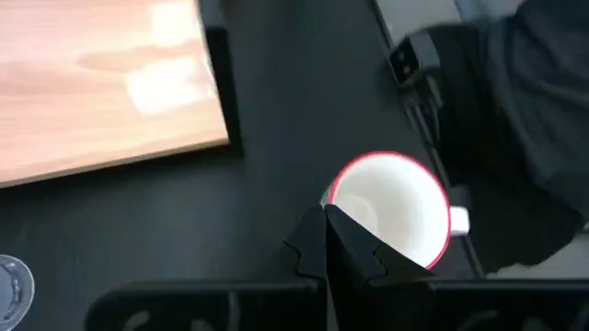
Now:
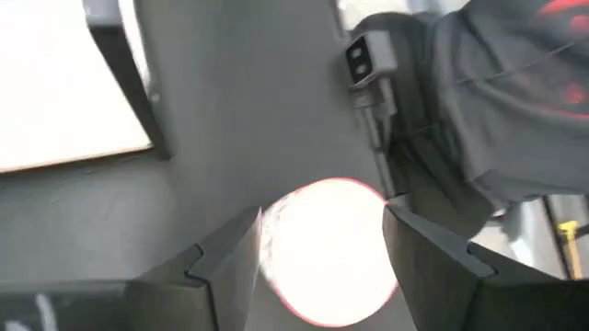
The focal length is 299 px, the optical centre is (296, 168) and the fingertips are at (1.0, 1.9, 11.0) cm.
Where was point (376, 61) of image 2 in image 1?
[420, 60]
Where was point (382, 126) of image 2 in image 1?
[432, 120]
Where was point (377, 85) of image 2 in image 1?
[423, 82]
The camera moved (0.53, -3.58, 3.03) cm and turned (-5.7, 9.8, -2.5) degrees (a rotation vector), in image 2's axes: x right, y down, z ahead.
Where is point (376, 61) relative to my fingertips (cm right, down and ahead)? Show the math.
Same point in image 1: (420, 60)
Lens distortion: small
Corrected for the turn = (420, 60) rotated by (5.7, -9.8, 2.5) degrees = (372, 37)
Disparity in y = 37 − 61 = -24 px
Pixels from centre = 37 − 168 = -131 px
Depth = (focal length × move down − pixels from centre × move ahead) ÷ disparity = (299 × (-3.58) − (-131) × 3.03) ÷ (-24) = (-1070.42 − (-396.93)) ÷ (-24) = -673.49 ÷ (-24) = 28.1 cm
Right of the camera = (x − centre x) × depth ÷ focal length = (376 − 296) × 28.1 ÷ 299 = 7.5 cm
Down from the camera = (y − centre y) × depth ÷ focal length = (61 − 168) × 28.1 ÷ 299 = -10.1 cm
From the fingertips = (right, down, depth) − fingertips = (7.5, -10.1, 28.1) − (1.0, 1.9, 11.0) = (6.5, -12.0, 17.1) cm
Between the fingers? no
